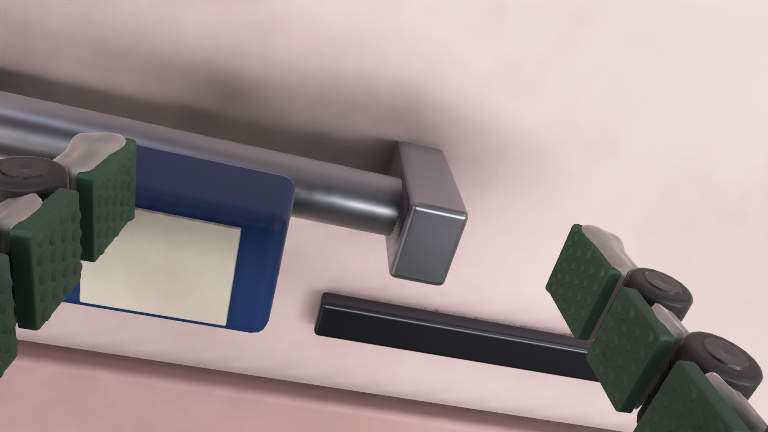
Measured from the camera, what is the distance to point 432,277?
223mm

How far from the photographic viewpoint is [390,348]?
1.086ft

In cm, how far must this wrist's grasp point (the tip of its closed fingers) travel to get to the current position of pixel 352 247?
14.8

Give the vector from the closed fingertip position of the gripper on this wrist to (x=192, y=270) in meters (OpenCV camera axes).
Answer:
(-0.050, 0.015, 0.015)

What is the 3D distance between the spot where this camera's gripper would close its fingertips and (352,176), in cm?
8.1

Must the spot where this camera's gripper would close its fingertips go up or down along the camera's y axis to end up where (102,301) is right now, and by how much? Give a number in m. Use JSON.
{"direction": "down", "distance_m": 0.025}

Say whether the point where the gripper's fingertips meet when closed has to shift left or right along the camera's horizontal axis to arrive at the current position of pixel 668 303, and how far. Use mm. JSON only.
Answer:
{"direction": "right", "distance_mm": 71}

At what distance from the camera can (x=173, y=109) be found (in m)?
0.256

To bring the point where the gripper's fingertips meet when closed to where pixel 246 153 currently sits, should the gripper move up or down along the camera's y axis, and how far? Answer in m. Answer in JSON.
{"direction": "up", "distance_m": 0.026}

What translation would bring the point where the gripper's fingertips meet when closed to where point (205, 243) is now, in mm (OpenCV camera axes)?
(-45, 7, 11)

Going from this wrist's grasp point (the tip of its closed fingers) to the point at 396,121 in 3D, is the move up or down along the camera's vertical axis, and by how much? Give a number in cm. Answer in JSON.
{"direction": "up", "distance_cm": 4.6}

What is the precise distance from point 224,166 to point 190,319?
5.0 centimetres

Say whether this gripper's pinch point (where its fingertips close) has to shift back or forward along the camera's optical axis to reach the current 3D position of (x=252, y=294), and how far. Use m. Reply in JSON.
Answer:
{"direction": "forward", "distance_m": 0.022}

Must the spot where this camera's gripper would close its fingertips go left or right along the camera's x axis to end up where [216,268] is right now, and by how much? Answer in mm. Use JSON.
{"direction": "left", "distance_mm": 43}

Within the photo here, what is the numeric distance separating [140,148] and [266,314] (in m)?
0.067

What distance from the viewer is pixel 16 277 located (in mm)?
98

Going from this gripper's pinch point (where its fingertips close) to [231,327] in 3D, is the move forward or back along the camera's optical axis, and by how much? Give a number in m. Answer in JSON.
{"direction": "forward", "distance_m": 0.028}

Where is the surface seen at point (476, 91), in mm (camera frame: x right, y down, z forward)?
(44, -59, 260)

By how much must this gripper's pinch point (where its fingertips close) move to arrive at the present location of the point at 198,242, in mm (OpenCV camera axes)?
(-47, 7, 11)

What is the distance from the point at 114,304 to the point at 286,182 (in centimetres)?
6.5
